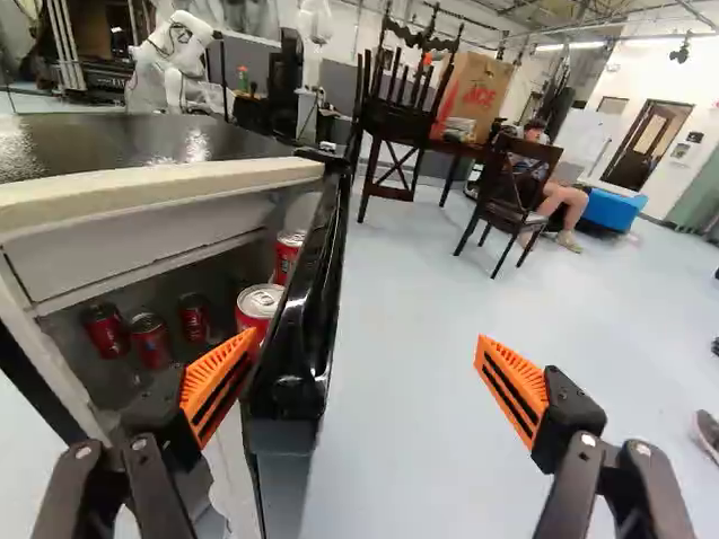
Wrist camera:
Query: Of pixel 501,300 and pixel 461,524, which lies nearer to the camera?
Result: pixel 461,524
Query: distance camera pixel 199,431
Measure in cm.
Result: 11.4 cm
Query: How far into the scene is the dark red cans located at 151,337, counting from the camera (cm)?
Result: 48.7 cm
